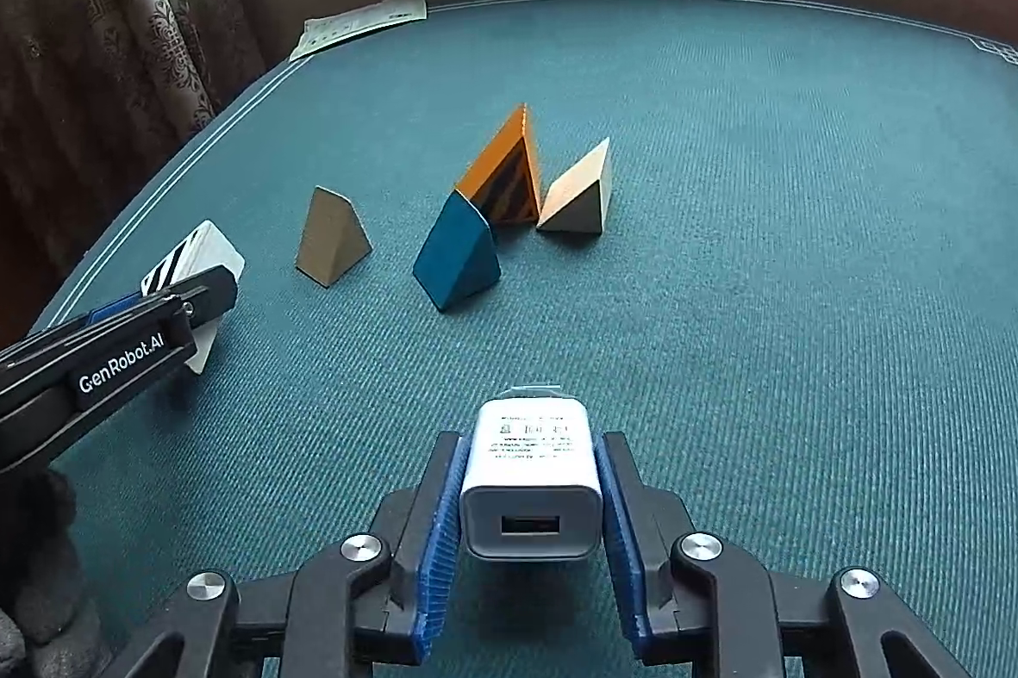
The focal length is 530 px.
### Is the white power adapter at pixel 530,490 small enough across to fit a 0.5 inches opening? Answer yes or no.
no

